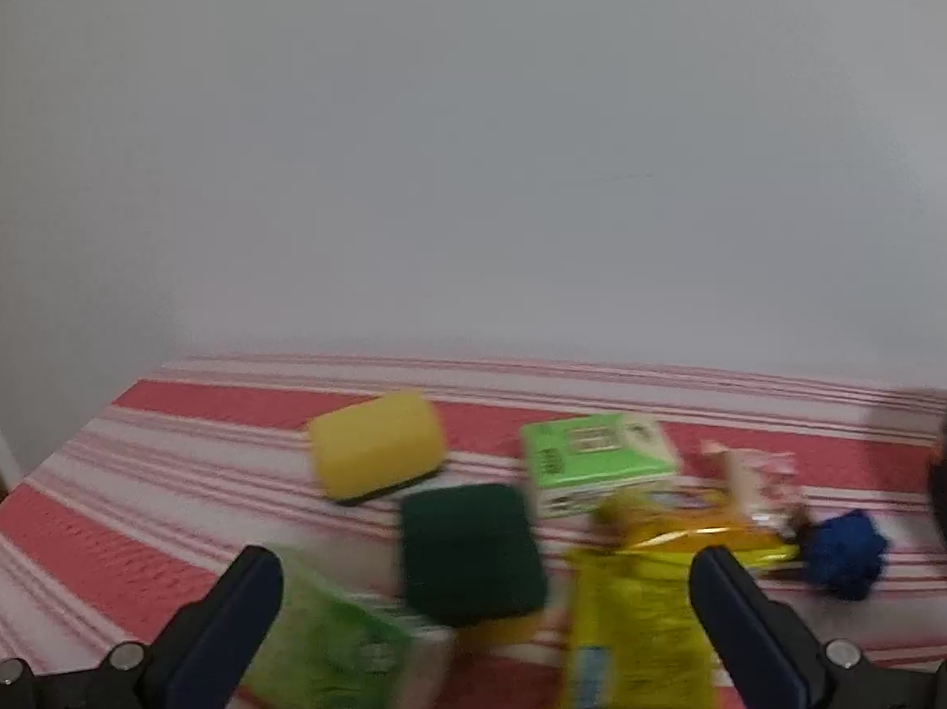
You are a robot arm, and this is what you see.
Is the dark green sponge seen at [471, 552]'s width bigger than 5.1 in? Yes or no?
no

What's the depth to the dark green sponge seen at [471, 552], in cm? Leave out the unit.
17.9

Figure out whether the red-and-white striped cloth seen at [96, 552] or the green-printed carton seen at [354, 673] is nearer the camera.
green-printed carton

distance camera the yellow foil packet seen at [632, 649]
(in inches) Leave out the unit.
5.9

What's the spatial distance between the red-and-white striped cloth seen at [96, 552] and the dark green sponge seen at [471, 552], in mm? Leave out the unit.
225

